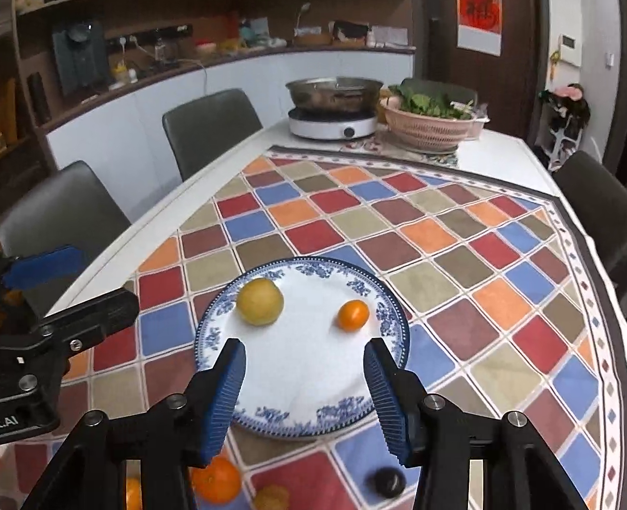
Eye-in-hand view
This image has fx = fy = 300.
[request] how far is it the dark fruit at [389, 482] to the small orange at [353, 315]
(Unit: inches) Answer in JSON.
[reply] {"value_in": 6.4}
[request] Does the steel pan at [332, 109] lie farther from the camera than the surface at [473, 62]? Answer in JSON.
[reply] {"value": false}
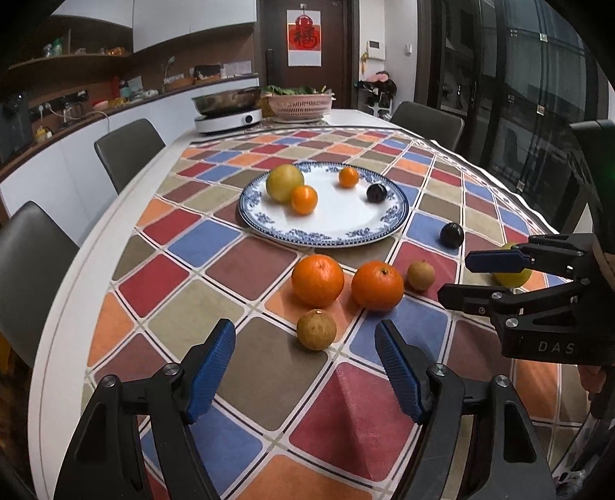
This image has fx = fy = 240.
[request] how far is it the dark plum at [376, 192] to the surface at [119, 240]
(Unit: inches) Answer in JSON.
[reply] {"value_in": 14.2}
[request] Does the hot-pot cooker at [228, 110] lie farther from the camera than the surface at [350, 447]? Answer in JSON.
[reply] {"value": true}
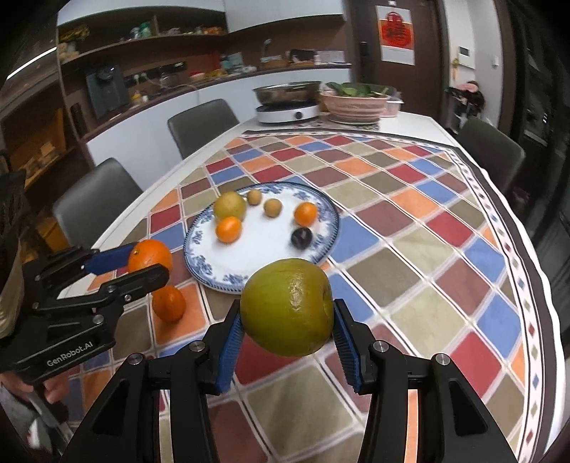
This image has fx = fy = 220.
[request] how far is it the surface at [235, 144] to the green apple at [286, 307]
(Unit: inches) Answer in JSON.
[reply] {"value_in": 25.5}
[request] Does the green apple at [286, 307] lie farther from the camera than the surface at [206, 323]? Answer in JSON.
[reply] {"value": false}
